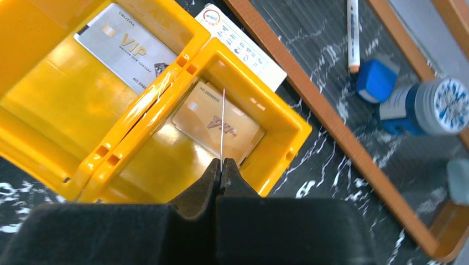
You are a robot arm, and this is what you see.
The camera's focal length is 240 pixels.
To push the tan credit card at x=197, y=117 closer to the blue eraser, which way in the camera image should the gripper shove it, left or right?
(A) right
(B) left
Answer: (A) right
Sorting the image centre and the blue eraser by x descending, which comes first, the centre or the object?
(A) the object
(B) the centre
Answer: (A) the object
